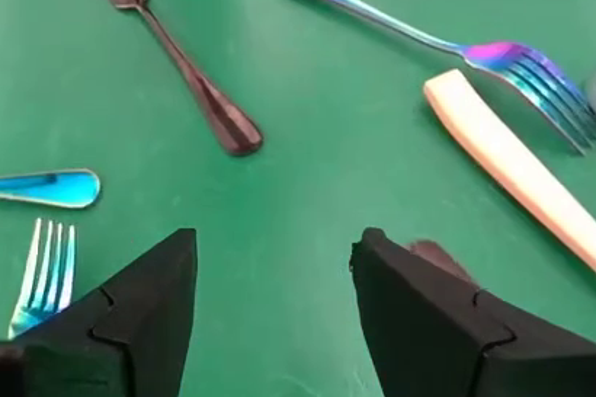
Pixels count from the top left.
(1) A hand reaching in from which edge of the photo is less likely to knock the iridescent fork located at [509, 60], right or left?
Solution: Left
(2) If I poke the right side of the cream-handled fork located at [480, 131], as seen in the image, does it move closer to the blue fork located at [44, 298]?
Solution: Yes
(3) Measuring in pixels up from the bottom edge of the photo, is the iridescent fork located at [509, 60] at a greater height than the dark fork located at [239, 135]?
Solution: Yes
(4) Suppose this picture is shown in a mirrored, selfie-style preview. Does the iridescent fork located at [509, 60] appear on the left or right side of the dark fork located at [239, 135]?
Solution: Left
(5) Tearing strips off a print of this image starting at its top, which of the blue fork located at [44, 298] or the iridescent fork located at [509, 60] is torn away first?
Solution: The iridescent fork
(6) If the cream-handled fork located at [480, 131] is the target, which direction of camera turn would worsen the aim, right or left?
Solution: Left
